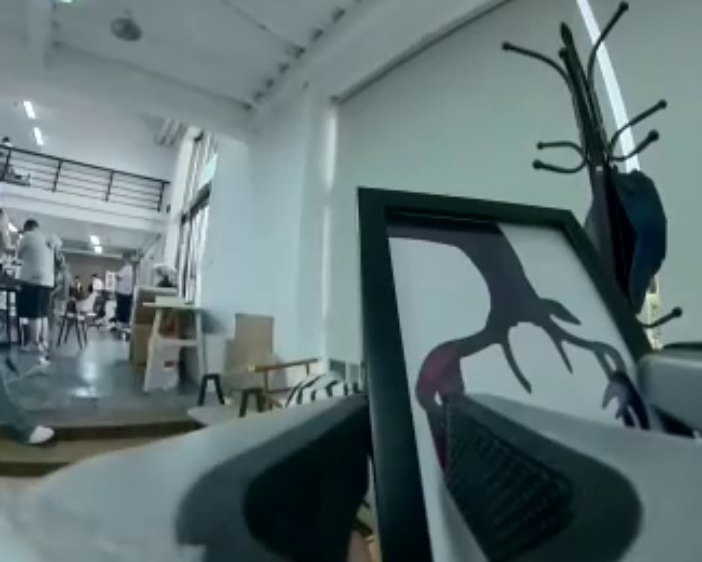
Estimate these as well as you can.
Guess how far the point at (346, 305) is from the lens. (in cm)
193.6 cm

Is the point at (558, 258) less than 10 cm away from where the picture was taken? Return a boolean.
False

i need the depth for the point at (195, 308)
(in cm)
269.3 cm

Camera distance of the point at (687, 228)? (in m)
0.677 m

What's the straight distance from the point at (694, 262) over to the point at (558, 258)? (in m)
1.050 m

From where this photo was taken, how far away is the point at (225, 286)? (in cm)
304.2 cm

